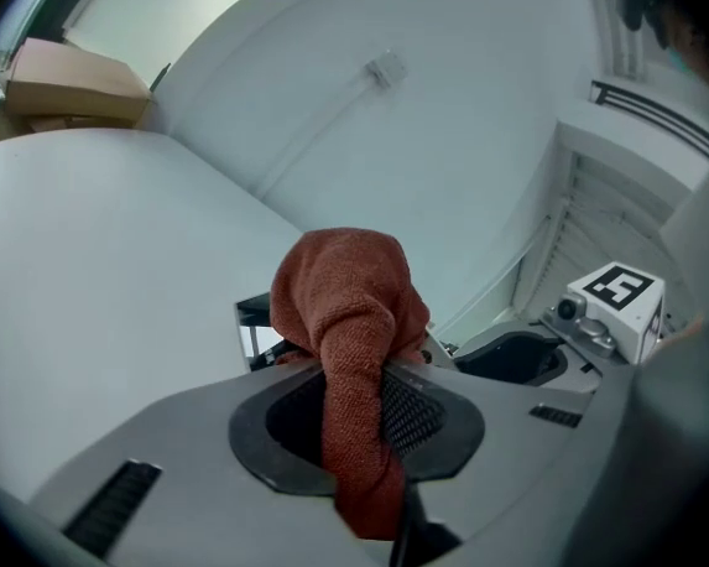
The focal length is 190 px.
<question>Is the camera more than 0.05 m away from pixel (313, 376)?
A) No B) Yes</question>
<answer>B</answer>
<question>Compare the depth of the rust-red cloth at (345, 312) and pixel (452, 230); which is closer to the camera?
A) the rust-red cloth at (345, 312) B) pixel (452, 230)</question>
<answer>A</answer>
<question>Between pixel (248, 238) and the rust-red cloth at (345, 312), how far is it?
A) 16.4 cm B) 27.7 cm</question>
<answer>B</answer>
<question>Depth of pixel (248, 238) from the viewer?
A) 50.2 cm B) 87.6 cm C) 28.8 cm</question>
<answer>C</answer>
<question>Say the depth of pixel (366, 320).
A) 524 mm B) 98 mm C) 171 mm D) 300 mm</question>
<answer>B</answer>
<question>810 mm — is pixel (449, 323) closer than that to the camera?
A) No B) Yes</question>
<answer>A</answer>
